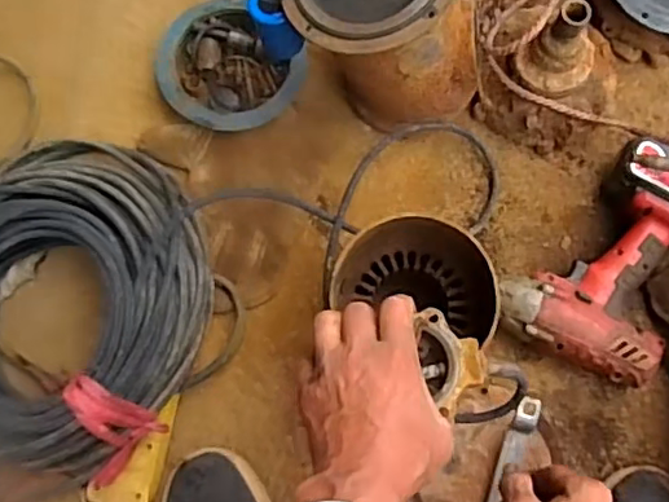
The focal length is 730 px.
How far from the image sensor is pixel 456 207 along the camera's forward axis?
767mm

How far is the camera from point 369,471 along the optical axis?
451 millimetres

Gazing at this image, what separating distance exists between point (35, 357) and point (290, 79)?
0.389 metres

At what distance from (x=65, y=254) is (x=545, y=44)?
20.94 inches

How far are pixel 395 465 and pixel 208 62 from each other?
0.498 m

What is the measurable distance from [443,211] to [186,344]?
0.956 feet

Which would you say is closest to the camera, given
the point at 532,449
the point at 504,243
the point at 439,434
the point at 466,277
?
the point at 439,434

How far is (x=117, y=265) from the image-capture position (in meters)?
0.667

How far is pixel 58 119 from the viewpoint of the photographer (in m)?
0.809

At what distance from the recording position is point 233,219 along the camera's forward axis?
0.762 m

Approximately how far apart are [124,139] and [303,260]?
0.756 ft

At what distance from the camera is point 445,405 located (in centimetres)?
50.8

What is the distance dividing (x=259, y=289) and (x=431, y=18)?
32.6cm

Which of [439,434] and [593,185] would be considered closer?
[439,434]

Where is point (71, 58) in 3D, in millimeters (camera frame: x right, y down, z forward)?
(-295, -218, 827)

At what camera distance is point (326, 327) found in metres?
0.518

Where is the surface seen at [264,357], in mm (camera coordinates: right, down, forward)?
(-69, 106, 750)

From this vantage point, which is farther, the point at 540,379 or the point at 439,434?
the point at 540,379

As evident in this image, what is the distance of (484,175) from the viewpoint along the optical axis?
0.771m

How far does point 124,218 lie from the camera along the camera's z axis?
0.691m

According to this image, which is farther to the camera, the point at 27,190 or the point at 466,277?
the point at 27,190

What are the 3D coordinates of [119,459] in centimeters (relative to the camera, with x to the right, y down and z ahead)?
(-19.3, 18.8, 68.6)

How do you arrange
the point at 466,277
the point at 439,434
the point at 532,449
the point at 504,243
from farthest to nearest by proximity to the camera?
1. the point at 504,243
2. the point at 532,449
3. the point at 466,277
4. the point at 439,434
